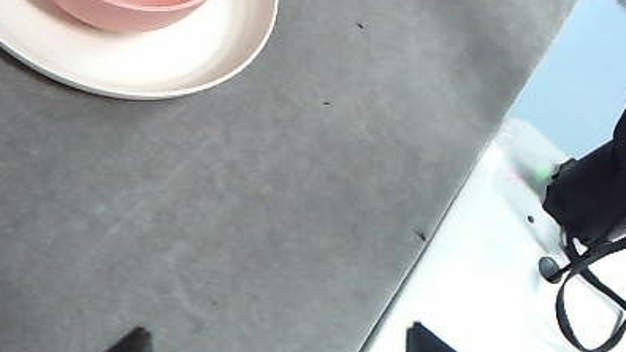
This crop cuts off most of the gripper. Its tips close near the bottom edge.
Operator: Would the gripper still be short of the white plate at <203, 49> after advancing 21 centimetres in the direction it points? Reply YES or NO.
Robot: YES.
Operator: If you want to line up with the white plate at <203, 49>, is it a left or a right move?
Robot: Left.
